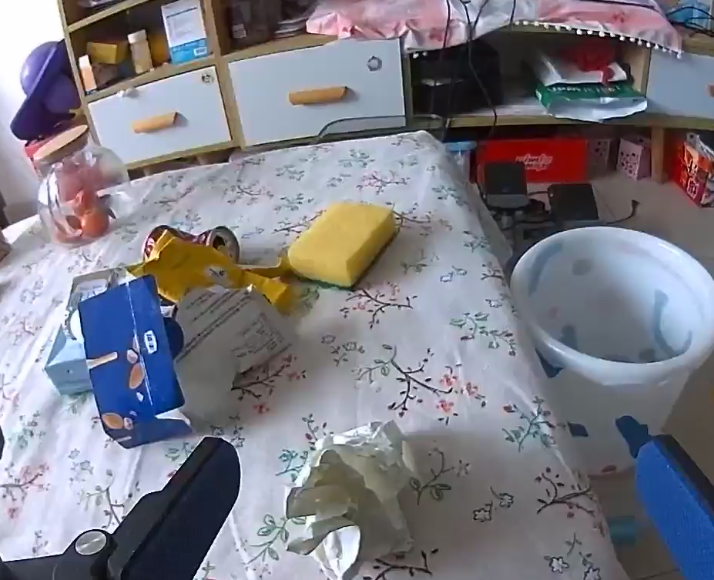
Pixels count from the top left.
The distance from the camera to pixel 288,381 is 318 mm.
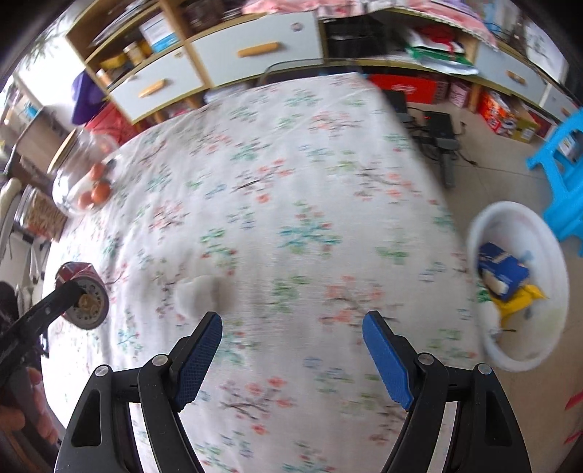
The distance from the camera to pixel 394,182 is 181 mm.
